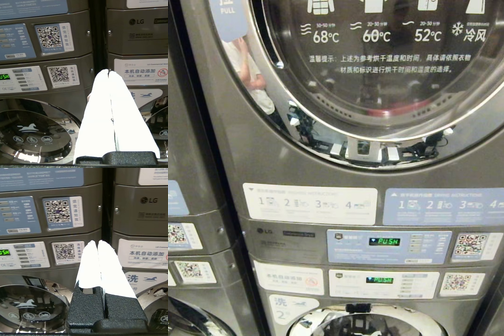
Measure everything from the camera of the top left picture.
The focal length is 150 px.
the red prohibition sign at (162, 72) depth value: 521 mm
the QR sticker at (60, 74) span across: 104 mm
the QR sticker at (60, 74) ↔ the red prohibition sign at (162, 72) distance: 353 mm
